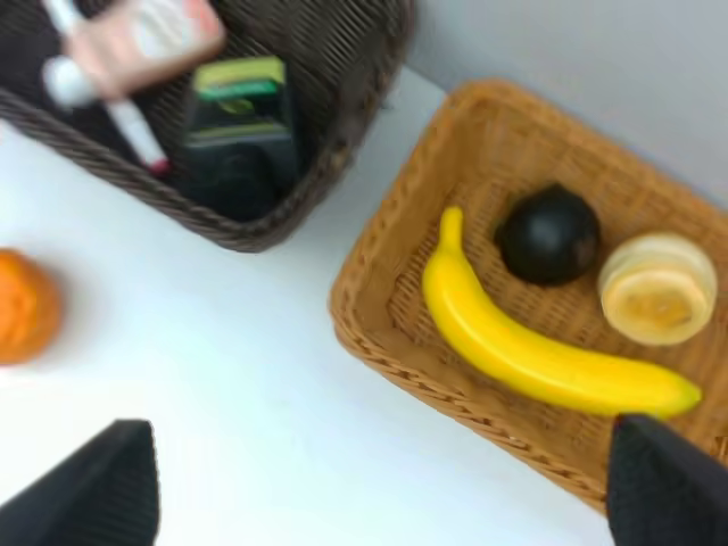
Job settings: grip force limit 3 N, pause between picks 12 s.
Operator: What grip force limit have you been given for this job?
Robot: The grip force limit is 3 N.
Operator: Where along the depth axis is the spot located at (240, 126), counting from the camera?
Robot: 41.1 cm from the camera.
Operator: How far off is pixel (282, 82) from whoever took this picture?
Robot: 42.0 cm, roughly.
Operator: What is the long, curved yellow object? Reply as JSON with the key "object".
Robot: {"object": "banana"}
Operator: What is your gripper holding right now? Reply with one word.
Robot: Nothing
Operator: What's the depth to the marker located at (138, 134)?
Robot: Estimated at 44.3 cm.
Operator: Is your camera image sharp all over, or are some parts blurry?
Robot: Some parts are blurry, especially toward the left side and the bottom corners.
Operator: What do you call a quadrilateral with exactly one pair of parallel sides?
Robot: A trapezoid (or trapezium)
